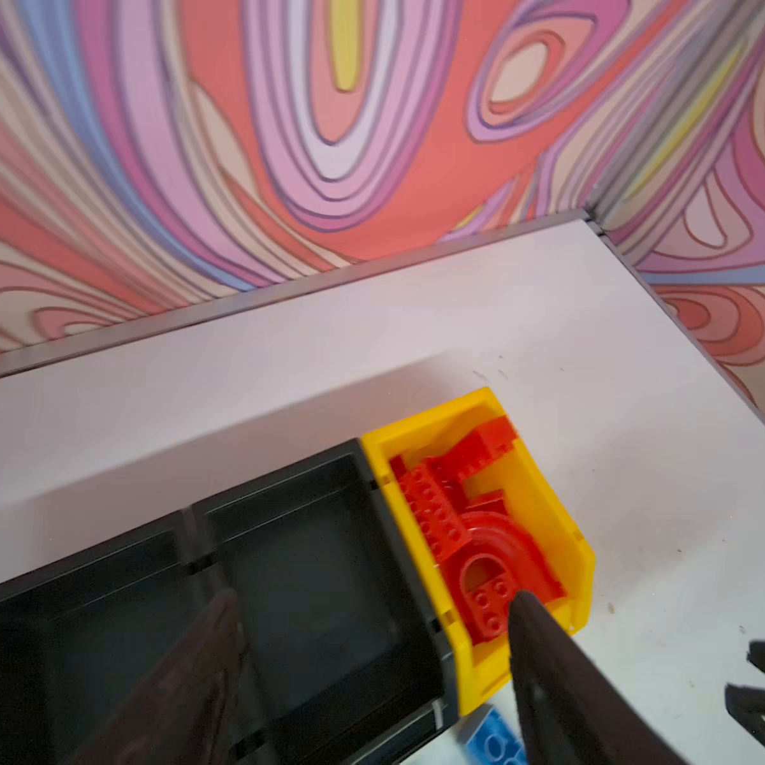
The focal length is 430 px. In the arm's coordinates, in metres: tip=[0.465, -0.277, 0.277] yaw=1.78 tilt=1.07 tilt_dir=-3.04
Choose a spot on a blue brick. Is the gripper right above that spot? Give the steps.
Blue brick: at (487, 731)
Going straight down, the gripper lands at: (299, 666)
Error right in the picture ≈ 0.129 m
Error up in the picture ≈ -0.036 m
Picture right, in the arm's axes = (cos(yaw), sin(yaw)) = (cos(1.78), sin(1.78)) = (-0.208, 0.978)
Picture up, in the arm's axes = (-sin(yaw), cos(yaw)) = (-0.978, -0.208)
Move = error right * picture right + error up * picture up = 0.129 * (-0.208, 0.978) + (-0.036) * (-0.978, -0.208) = (0.008, 0.134) m
New position = tip + move = (0.465, -0.277) + (0.008, 0.134) = (0.473, -0.143) m
Length of the move = sqrt(0.008^2 + 0.134^2) = 0.134 m
Lined up (within 0.02 m)? 0.134 >= 0.02, so no
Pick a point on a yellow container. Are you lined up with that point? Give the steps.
Yellow container: at (428, 434)
Going straight down, the gripper lands at: (299, 666)
Error right in the picture ≈ 0.085 m
Error up in the picture ≈ 0.145 m
Picture right, in the arm's axes = (cos(yaw), sin(yaw)) = (cos(1.78), sin(1.78)) = (-0.208, 0.978)
Picture up, in the arm's axes = (-sin(yaw), cos(yaw)) = (-0.978, -0.208)
Move = error right * picture right + error up * picture up = 0.085 * (-0.208, 0.978) + 0.145 * (-0.978, -0.208) = (-0.159, 0.053) m
New position = tip + move = (0.465, -0.277) + (-0.159, 0.053) = (0.306, -0.224) m
Length of the move = sqrt((-0.159)^2 + 0.053^2) = 0.168 m
Lined up (within 0.02 m)? 0.168 >= 0.02, so no
